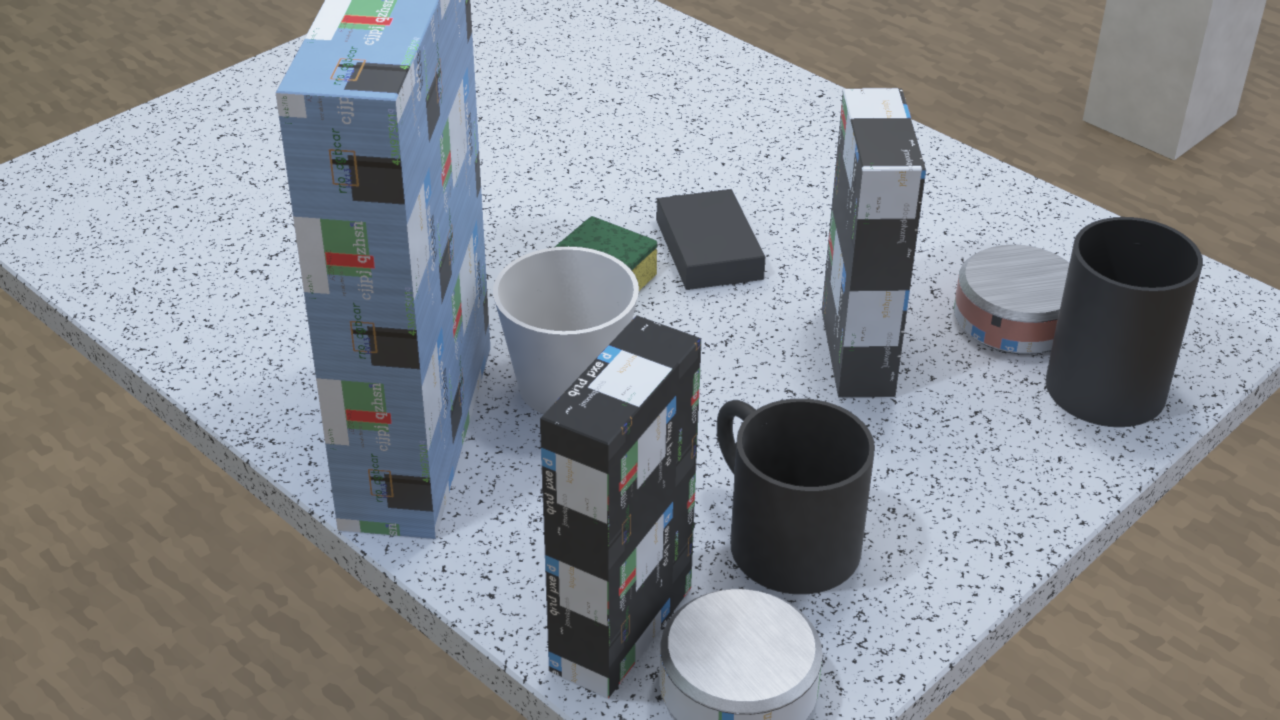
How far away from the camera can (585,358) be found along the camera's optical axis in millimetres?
1052

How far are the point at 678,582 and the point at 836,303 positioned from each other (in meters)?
0.246

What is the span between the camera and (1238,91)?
9.280ft

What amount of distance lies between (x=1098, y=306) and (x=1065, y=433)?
9.0 cm

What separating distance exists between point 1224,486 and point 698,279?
122.6 centimetres

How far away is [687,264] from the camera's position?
1186mm

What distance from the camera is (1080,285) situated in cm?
104.9

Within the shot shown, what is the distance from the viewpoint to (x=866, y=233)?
40.47 inches

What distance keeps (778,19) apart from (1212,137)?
789 mm

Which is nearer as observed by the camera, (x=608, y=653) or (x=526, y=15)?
(x=608, y=653)

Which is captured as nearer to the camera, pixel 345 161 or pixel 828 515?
pixel 345 161

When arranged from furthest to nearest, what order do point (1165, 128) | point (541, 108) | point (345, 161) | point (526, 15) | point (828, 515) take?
point (1165, 128), point (526, 15), point (541, 108), point (828, 515), point (345, 161)

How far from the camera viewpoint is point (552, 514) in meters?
0.852

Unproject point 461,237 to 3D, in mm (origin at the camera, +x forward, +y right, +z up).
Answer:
(1012, -105, 72)

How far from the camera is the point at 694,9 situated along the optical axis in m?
3.145

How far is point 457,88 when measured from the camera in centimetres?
96.5

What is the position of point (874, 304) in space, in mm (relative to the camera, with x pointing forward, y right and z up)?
(1062, 144, 34)
